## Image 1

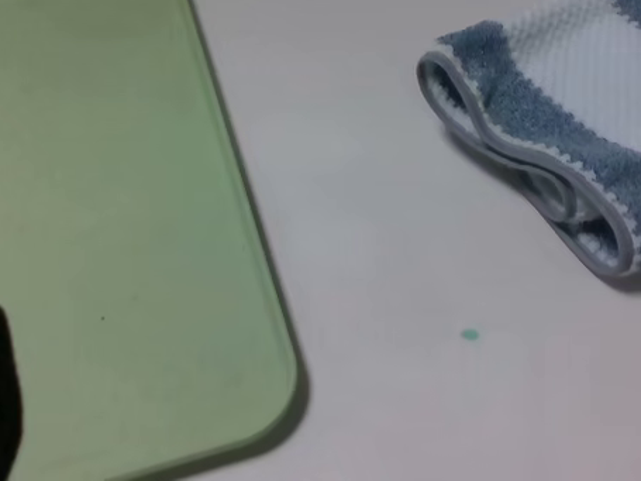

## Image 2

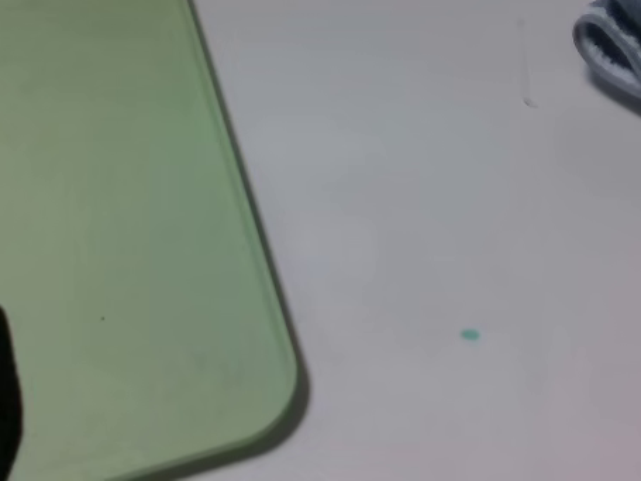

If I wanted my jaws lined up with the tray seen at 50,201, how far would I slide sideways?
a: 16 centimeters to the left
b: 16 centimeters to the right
a: 16 centimeters to the left
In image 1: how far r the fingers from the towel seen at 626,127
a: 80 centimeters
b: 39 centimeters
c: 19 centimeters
b: 39 centimeters
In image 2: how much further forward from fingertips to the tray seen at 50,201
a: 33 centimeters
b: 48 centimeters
a: 33 centimeters
